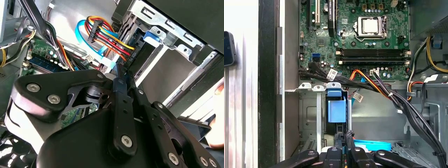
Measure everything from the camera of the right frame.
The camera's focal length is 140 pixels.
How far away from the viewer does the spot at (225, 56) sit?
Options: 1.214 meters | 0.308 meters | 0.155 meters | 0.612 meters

0.308 meters

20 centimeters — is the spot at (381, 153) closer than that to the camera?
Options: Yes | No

Yes

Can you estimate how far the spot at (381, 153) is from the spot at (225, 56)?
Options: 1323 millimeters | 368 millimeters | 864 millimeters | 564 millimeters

368 millimeters

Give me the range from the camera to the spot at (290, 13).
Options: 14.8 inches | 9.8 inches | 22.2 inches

9.8 inches

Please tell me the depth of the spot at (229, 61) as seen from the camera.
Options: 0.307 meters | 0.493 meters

0.307 meters

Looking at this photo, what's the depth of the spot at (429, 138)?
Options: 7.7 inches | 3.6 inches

7.7 inches

